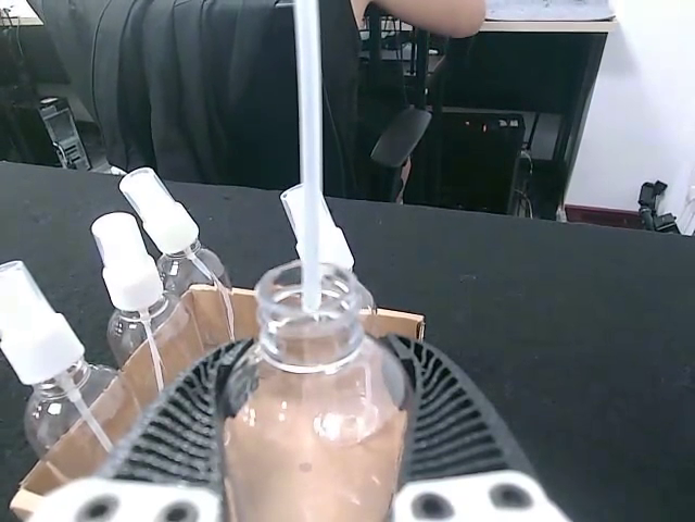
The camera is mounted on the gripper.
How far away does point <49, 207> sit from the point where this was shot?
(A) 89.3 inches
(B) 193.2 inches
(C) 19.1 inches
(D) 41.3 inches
C
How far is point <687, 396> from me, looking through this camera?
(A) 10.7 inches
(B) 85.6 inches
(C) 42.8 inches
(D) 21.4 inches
A
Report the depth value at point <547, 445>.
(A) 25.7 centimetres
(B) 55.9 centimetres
A
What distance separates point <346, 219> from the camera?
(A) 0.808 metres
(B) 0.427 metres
B
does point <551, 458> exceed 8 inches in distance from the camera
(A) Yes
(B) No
A
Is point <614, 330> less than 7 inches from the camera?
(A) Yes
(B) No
B
